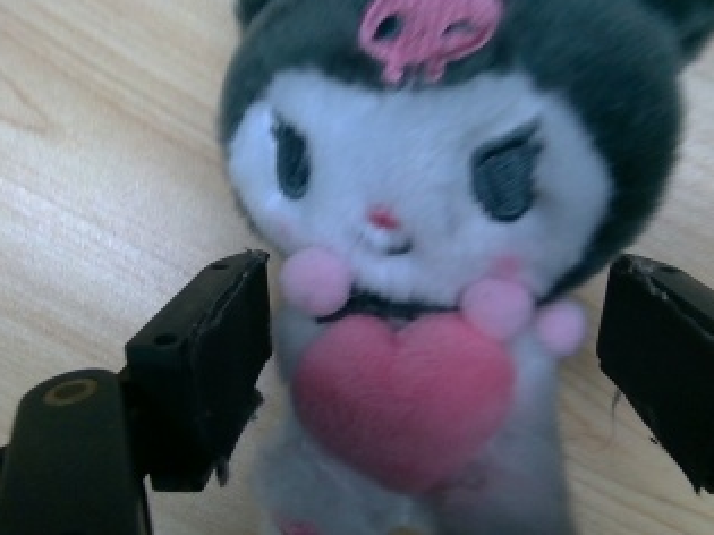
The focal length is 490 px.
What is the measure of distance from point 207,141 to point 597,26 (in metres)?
0.081

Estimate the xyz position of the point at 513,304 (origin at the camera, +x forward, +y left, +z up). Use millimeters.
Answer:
(72, -23, -6)

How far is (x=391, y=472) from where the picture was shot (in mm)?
74

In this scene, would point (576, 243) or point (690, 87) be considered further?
point (690, 87)

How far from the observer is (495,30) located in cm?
6.1

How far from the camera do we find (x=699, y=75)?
0.107 meters

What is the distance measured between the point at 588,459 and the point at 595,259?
0.224 feet

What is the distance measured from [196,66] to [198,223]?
0.034 meters

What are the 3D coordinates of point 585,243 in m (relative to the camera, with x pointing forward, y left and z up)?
(0.070, -0.034, 0.003)

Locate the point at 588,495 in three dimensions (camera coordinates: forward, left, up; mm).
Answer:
(117, -57, -56)

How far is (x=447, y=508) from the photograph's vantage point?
0.074 meters

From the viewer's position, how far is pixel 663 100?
6.2 centimetres

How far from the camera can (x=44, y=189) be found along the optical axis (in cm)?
11.3

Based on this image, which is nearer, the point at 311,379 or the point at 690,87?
the point at 311,379

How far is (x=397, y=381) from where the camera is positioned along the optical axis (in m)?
0.071

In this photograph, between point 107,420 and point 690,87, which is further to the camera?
point 690,87

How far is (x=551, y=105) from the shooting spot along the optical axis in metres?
0.062

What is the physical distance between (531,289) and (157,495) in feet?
0.320

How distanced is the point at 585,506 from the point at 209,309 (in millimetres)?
104

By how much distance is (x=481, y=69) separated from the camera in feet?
0.204
